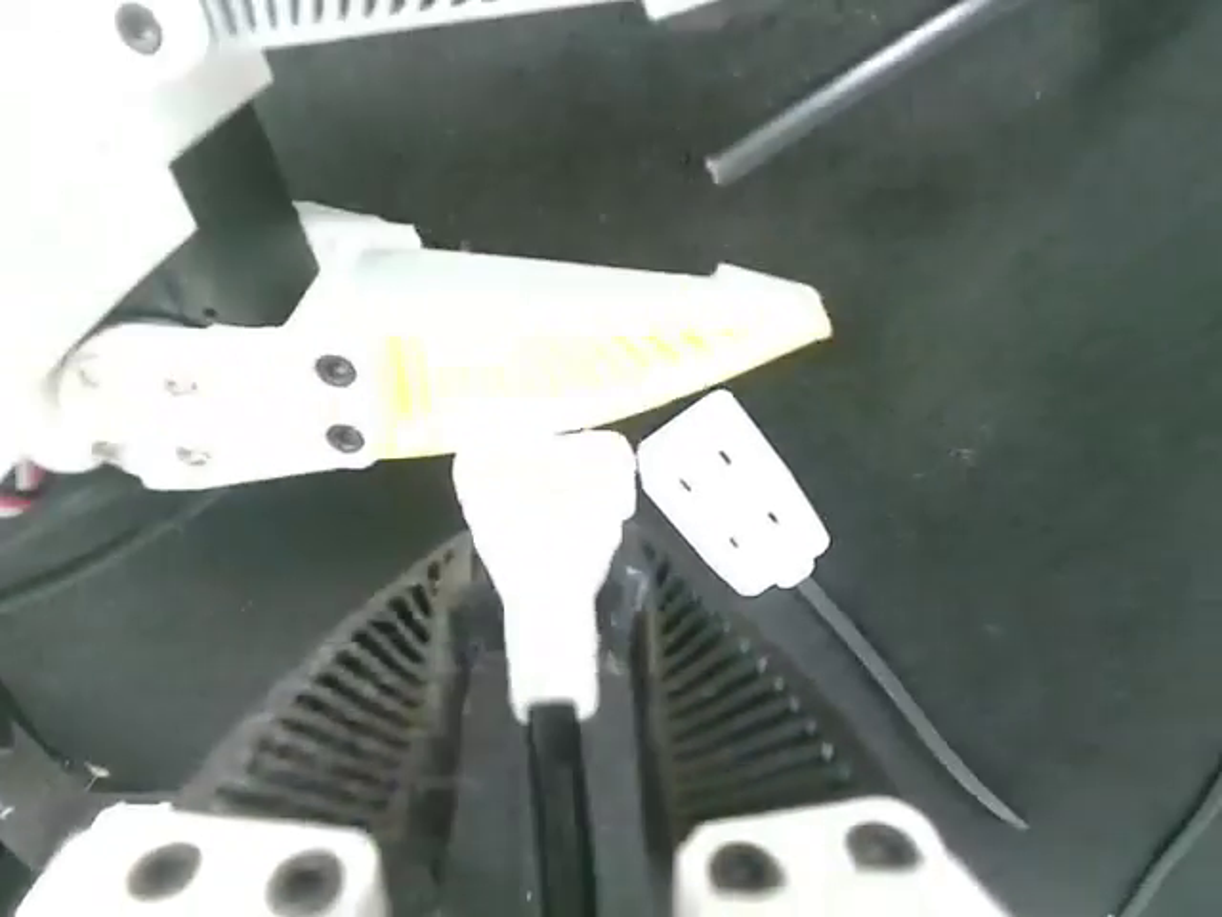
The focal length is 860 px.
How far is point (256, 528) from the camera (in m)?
0.230
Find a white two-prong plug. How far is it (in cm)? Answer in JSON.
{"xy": [545, 526], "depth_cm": 11.5}
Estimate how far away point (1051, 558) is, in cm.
24.1
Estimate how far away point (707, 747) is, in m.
0.091
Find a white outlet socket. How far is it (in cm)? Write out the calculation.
Position in the image: (736, 493)
Edges: (686, 538), (783, 465)
Apparent size = √((783 - 686)² + (538 - 465)²) = 121 px
Real size ≈ 3.1 cm
Distance = focal length × real size / apparent size = 860 × 3.1 / 121 = 22.0 cm
